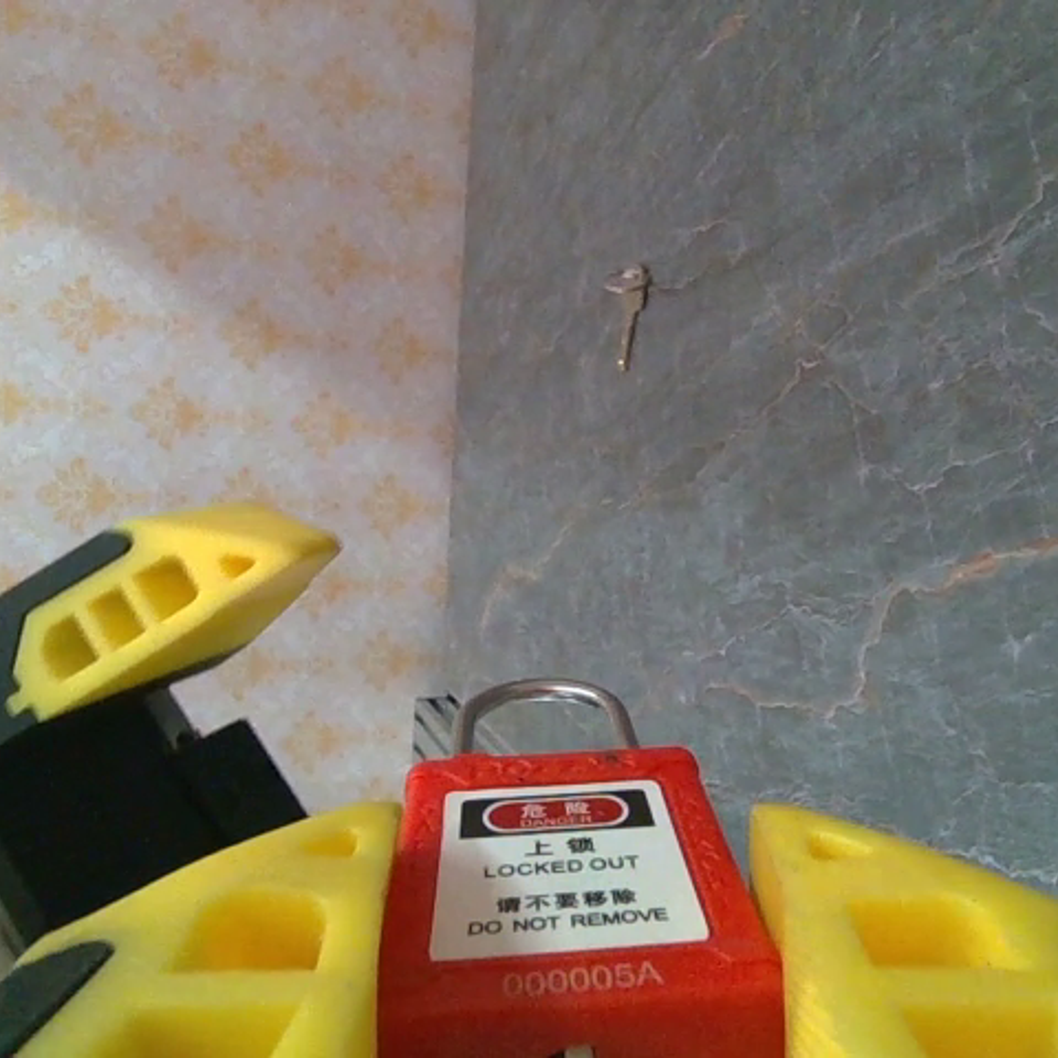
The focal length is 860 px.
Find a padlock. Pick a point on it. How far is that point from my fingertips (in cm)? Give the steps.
Where the fingertips would meet: pixel (594, 845), depth: about 9.3 cm
Padlock: pixel (569, 909), depth: about 7.6 cm
Forward = object depth - fingertip depth = 7.6 - 9.3 = -1.7 cm
Right of the fingertips: about -0.2 cm
Down from the fingertips: about -0.1 cm
Distance = sqrt(forward^2 + right^2 + down^2) = sqrt((-1.7)^2 + (-0.2)^2 + (-0.1)^2) = 1.7 cm
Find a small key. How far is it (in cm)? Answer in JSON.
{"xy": [633, 281], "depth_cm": 42.9}
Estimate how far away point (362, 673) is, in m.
0.785
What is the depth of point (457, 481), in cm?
70.6
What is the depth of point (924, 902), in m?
0.071
